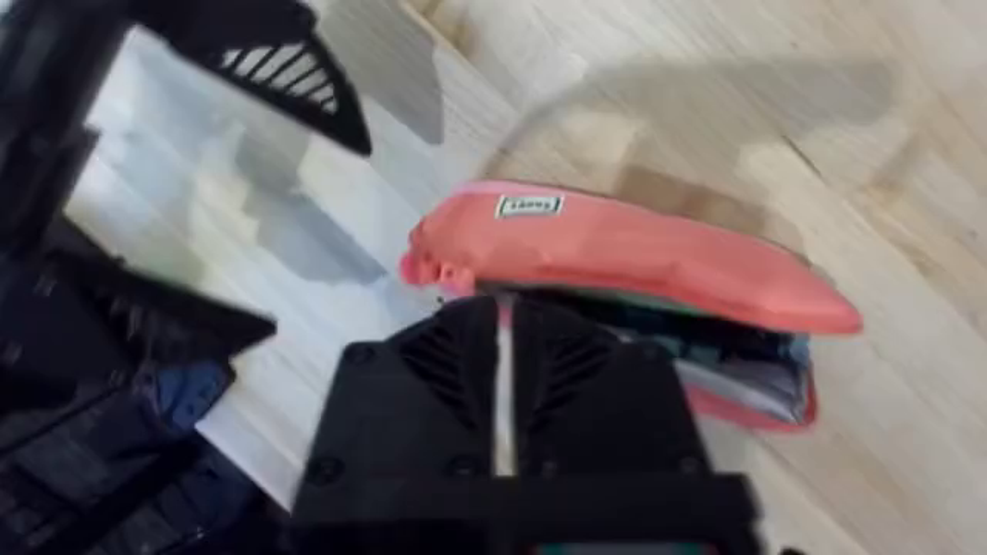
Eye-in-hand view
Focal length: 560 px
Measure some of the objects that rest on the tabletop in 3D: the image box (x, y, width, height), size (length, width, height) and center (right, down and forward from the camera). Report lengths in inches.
1. coral pink pencil case: [403, 180, 459, 250], [8.5, 3.4, 3.8], [2.8, -0.2, 11.8] in

